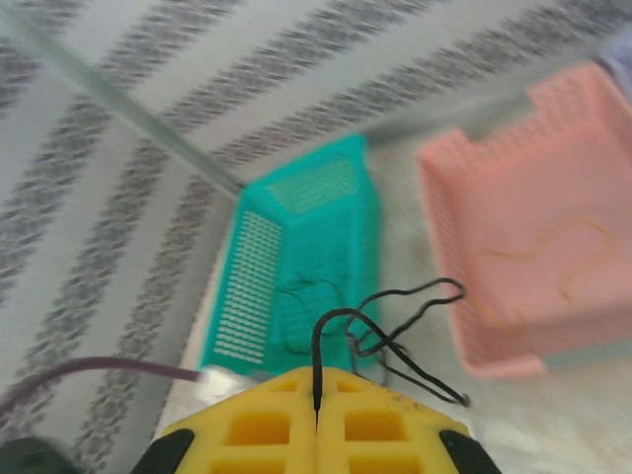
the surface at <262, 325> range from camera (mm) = 624
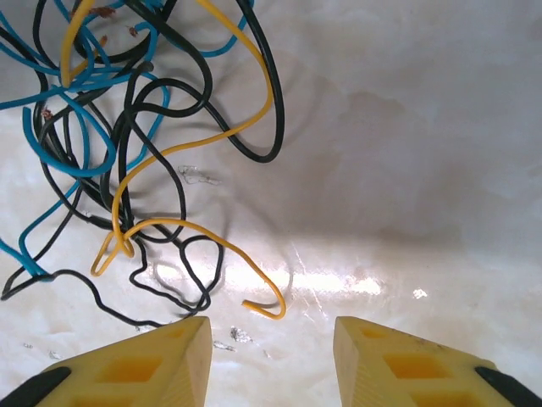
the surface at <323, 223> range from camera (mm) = 127
